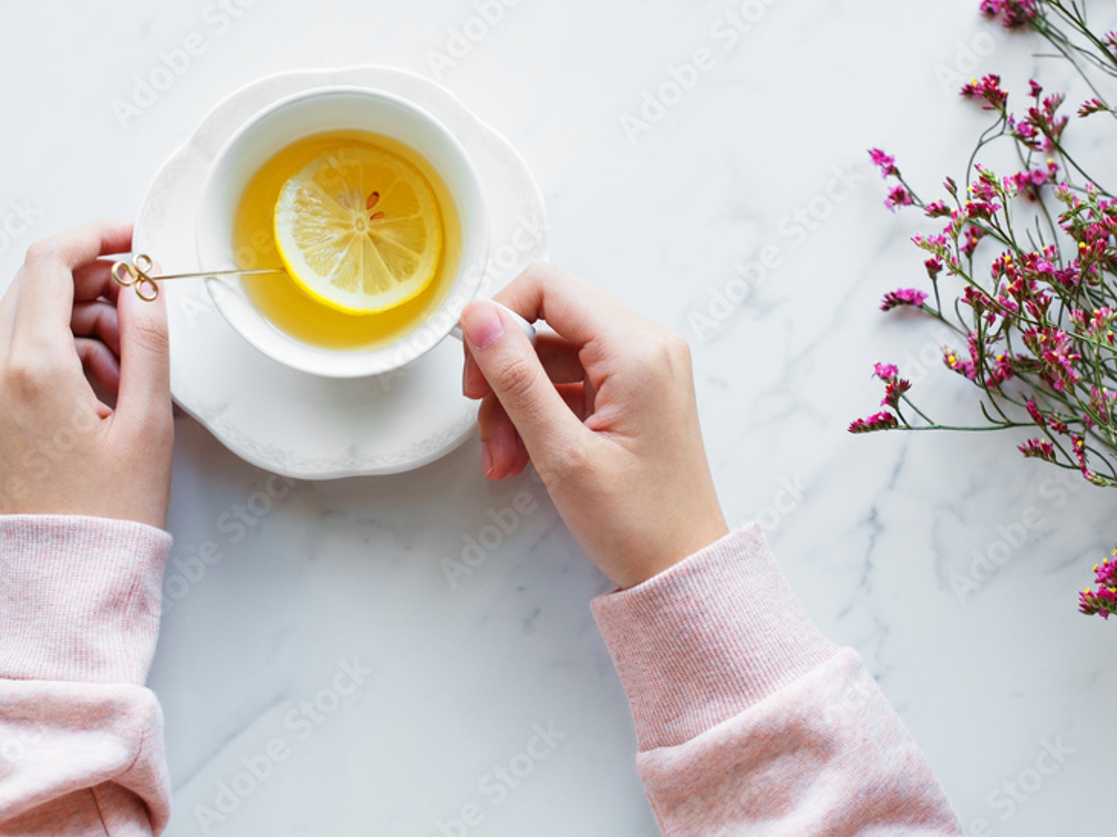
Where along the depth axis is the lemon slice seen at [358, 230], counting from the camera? Around 48.8 cm.
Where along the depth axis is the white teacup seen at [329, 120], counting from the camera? Around 48.0 cm.
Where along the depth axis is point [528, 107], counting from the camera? Around 53.6 cm.
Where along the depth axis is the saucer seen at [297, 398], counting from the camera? Around 49.0 cm.
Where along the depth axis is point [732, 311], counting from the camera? Around 53.3 cm.
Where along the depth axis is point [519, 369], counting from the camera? Around 45.1 cm.
